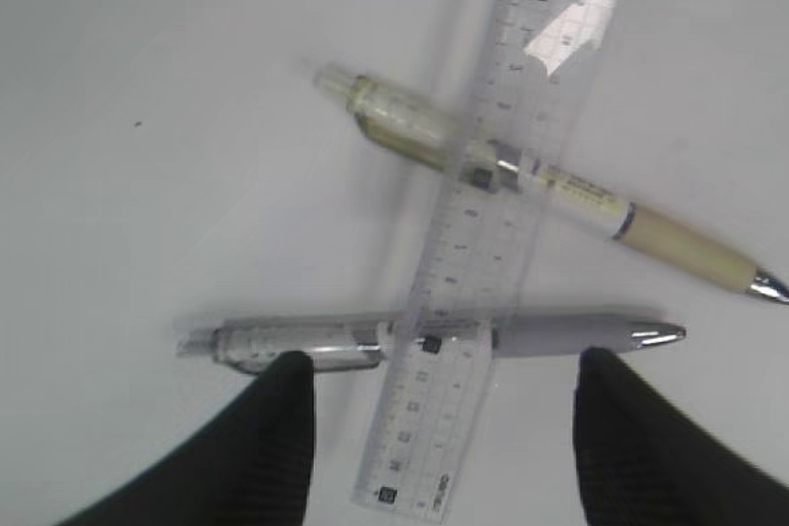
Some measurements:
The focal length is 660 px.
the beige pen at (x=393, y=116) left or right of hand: Left.
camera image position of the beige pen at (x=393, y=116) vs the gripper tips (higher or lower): Higher.
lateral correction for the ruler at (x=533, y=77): Right.
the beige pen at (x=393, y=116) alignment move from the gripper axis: Left: 1.4 cm and up: 3.4 cm.
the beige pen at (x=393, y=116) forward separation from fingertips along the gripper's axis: 8.2 cm.
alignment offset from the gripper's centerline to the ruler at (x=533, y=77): Right: 2.5 cm and up: 4.5 cm.
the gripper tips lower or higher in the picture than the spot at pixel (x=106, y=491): Higher.
